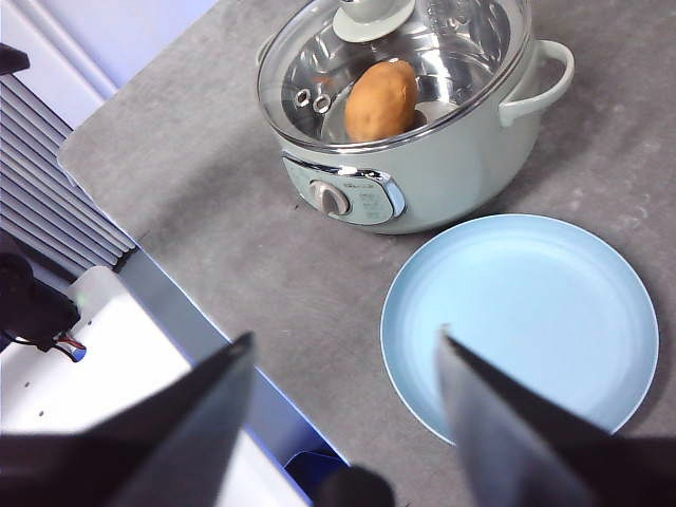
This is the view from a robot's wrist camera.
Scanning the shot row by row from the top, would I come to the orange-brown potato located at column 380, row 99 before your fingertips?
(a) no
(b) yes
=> (b)
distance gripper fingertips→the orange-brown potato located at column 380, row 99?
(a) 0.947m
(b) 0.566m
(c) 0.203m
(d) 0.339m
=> (d)
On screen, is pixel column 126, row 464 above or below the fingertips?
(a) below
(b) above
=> (a)
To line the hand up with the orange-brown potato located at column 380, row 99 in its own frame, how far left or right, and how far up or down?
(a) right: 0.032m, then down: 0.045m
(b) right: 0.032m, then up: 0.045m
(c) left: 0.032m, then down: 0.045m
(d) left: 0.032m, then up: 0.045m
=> (b)
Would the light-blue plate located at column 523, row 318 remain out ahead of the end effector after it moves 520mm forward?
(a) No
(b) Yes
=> (a)
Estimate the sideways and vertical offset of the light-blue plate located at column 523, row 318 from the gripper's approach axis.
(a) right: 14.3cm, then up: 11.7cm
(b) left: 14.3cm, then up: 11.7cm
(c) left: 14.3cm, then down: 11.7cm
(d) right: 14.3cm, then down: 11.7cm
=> (d)
